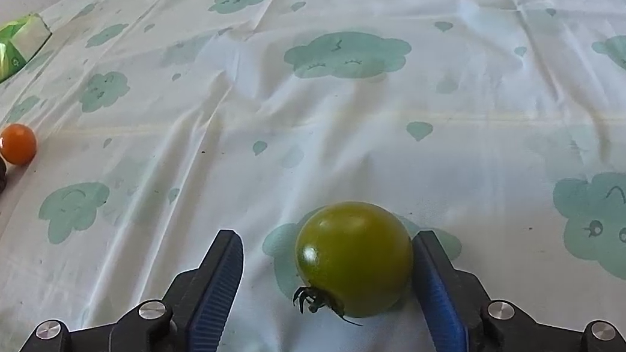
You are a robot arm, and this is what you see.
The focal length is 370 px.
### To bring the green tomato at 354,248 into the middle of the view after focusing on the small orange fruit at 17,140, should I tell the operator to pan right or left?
right

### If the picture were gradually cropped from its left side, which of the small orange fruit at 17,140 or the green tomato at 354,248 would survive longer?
the green tomato

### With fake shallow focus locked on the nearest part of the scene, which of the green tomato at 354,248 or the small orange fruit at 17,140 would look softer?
the small orange fruit

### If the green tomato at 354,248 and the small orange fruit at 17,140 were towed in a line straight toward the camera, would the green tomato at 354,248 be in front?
yes

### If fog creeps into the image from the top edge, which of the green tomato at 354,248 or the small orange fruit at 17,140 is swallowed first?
the small orange fruit

